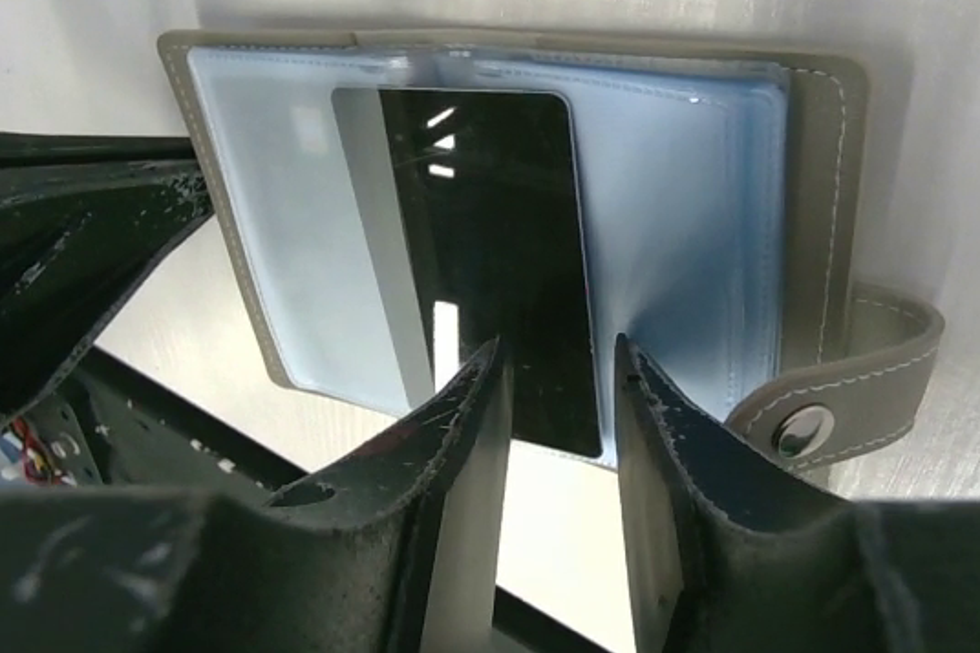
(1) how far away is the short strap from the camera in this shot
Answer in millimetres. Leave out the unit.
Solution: 113
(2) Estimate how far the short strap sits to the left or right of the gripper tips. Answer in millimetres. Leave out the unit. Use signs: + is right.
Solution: +50
